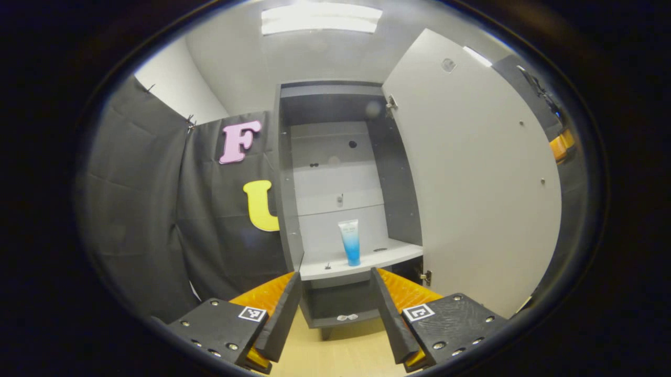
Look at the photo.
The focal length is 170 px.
In the real scene, the grey cabinet at 285,209 and the spot at pixel 341,94 are separated by 45 centimetres, point to point.
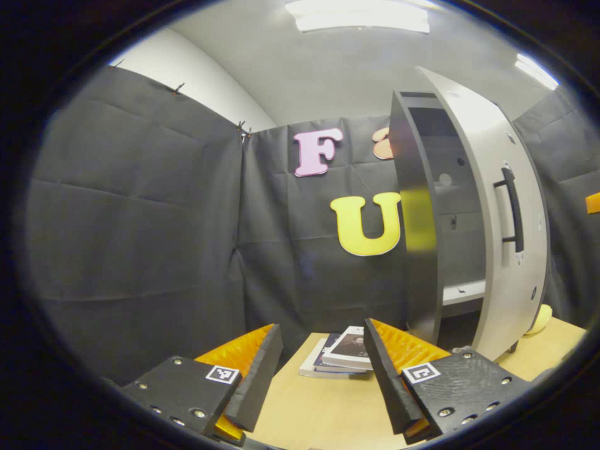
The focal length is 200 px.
In the real scene, the cabinet at 421,219 and the spot at pixel 310,360 are separated by 24 centimetres, point to point.
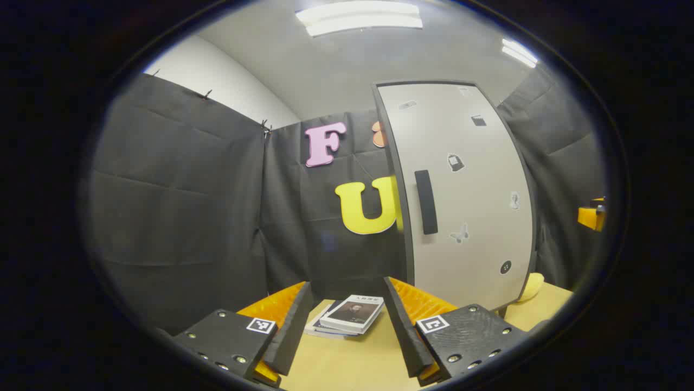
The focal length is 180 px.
In the real scene, the books at 349,315 and the spot at pixel 367,147 are separated by 104 centimetres, point to point.
